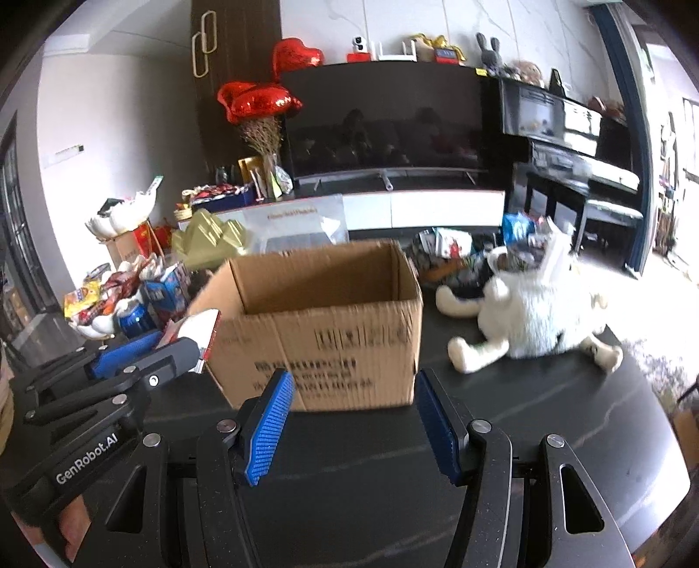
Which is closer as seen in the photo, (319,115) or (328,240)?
(328,240)

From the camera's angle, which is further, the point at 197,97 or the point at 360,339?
the point at 197,97

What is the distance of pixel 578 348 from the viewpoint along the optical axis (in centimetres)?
32.6

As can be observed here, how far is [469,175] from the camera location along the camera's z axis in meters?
1.450

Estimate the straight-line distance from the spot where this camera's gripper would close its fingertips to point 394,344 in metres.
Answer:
0.119

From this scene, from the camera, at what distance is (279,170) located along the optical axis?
142.2cm

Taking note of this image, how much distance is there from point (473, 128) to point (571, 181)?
2.289 feet

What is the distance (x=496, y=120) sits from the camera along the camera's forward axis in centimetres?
116.5

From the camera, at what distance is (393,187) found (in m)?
1.345

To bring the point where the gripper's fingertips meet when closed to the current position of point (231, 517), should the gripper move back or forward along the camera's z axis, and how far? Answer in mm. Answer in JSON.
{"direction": "back", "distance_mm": 89}

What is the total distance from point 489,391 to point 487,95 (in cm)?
172.4

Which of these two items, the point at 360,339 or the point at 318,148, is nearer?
the point at 360,339

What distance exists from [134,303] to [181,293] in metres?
0.095

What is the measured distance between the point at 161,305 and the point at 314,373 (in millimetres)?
340

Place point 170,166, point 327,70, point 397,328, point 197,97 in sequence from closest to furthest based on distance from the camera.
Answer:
1. point 397,328
2. point 327,70
3. point 197,97
4. point 170,166

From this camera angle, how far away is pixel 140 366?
0.093 meters

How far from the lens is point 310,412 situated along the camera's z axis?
31.2 cm

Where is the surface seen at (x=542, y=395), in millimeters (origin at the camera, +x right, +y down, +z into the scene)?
(256, 128, 282)

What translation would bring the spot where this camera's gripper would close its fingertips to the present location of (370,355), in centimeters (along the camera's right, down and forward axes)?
(1.4, 1.5, 12.0)

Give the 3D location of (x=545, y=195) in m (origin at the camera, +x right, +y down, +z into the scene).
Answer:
(1.351, -0.738, 1.437)

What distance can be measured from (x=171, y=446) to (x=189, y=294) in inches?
17.65

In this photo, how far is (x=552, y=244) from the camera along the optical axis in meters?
0.313

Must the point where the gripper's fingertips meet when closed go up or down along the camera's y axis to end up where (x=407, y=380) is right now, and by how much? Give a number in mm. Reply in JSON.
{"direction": "down", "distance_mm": 49}

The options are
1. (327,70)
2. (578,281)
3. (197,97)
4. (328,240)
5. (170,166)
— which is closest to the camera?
(578,281)

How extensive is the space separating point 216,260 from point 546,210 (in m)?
1.949

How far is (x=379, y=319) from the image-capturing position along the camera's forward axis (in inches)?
8.89

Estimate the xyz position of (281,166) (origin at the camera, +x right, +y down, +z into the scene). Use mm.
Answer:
(-441, -816, 1447)
